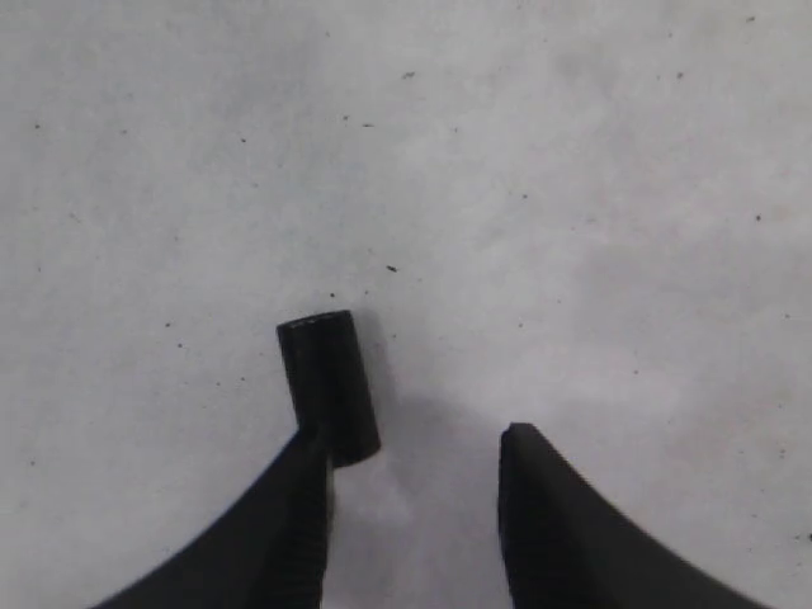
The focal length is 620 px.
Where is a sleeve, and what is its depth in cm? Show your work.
Location: (327, 385)
Edge pixels: (313, 316), (347, 466)
Size in pixels = sqrt((347 - 313)^2 + (466 - 316)^2) = 154 px
Actual size ≈ 3.5 cm
Distance from the camera = focal length * actual size / size in pixels = 620 * 3.5 / 154 = 14.1 cm
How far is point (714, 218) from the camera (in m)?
0.15
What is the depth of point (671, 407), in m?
0.15
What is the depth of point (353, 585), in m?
0.16
